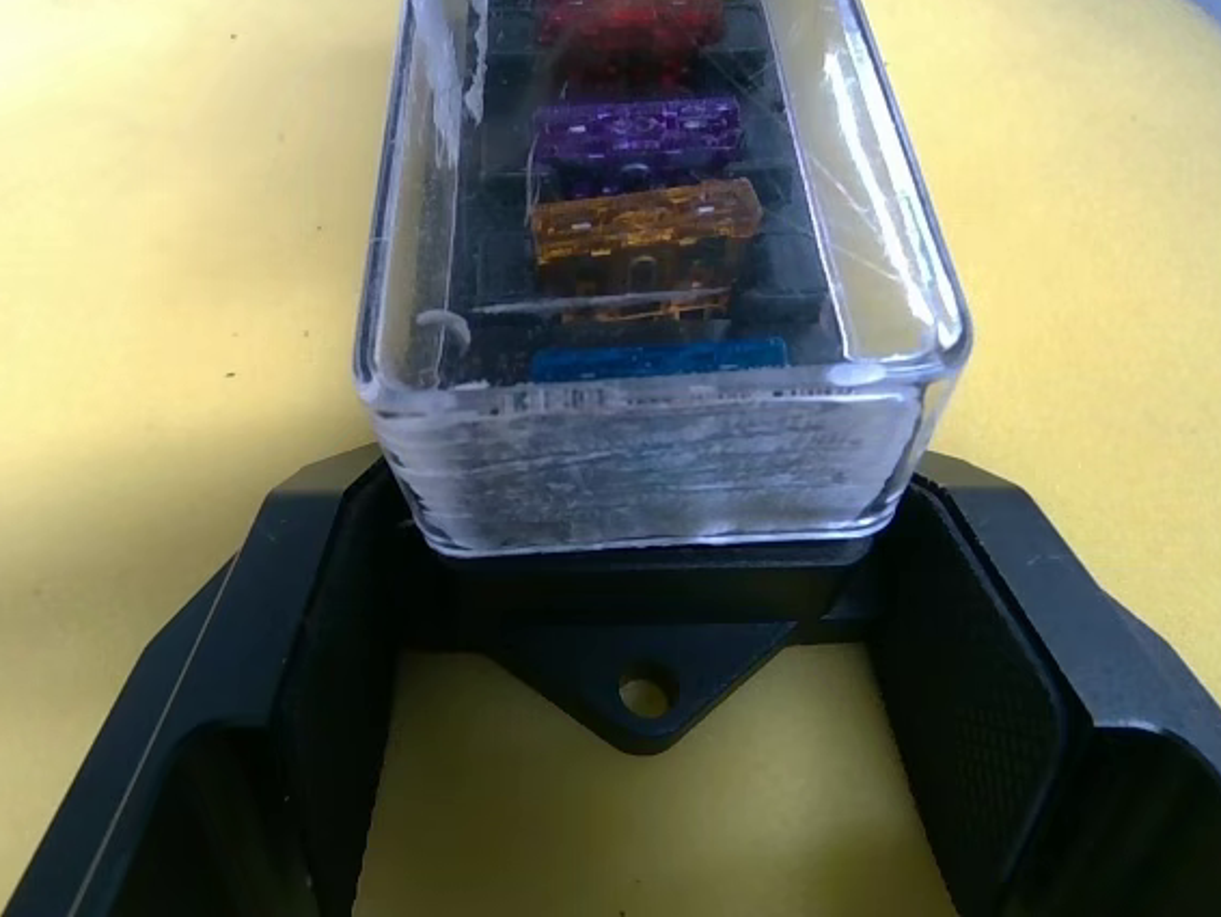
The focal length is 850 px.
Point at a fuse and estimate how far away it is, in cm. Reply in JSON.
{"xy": [611, 149], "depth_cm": 8.6}
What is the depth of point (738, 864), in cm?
7.9
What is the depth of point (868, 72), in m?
0.079
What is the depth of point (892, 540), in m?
0.077
